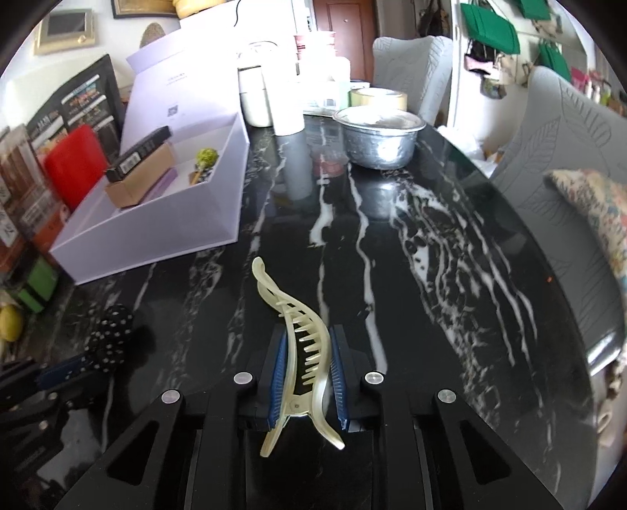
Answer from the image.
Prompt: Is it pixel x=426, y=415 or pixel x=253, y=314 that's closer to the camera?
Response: Pixel x=426, y=415.

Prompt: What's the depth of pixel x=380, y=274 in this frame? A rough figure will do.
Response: 15 cm.

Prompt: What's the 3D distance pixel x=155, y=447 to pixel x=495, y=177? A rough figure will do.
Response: 55 cm.

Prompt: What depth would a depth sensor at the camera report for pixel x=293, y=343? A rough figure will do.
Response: 11 cm.

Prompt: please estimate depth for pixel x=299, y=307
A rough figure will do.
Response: 12 cm.

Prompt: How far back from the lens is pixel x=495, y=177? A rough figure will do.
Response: 34 cm.

